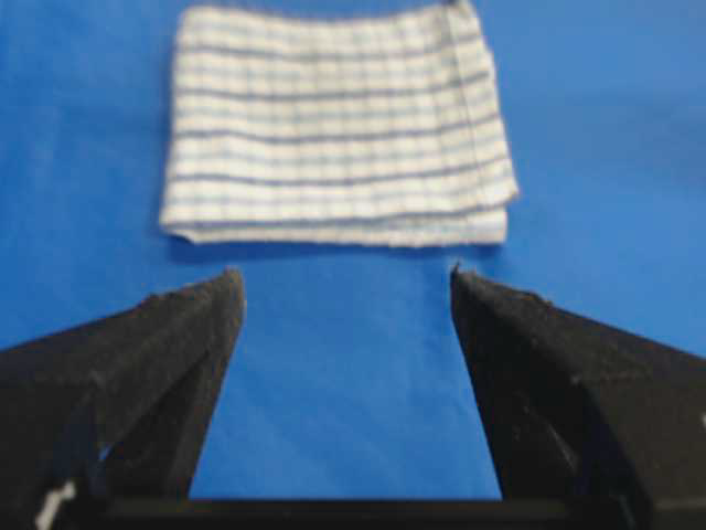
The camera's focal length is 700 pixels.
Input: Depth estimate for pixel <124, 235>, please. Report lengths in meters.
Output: 0.355
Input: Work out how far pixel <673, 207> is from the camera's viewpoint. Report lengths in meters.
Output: 0.372
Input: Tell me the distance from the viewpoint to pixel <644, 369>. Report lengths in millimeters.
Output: 97
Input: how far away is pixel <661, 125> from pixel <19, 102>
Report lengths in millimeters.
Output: 362
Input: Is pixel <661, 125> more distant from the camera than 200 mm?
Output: yes
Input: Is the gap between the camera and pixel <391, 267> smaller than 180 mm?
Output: no
